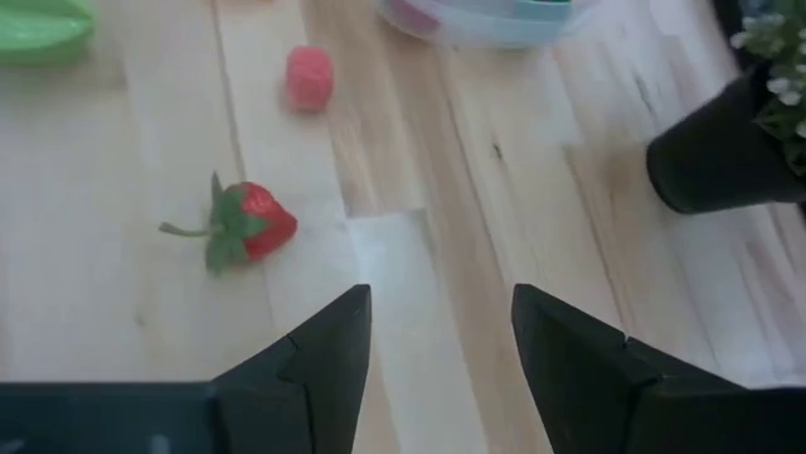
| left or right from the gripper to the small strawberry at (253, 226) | left |
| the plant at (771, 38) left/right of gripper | right |
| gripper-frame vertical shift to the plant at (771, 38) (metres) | up by 0.072 |
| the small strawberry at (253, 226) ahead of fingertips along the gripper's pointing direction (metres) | 0.053 |
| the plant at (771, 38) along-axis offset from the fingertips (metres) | 0.106 |
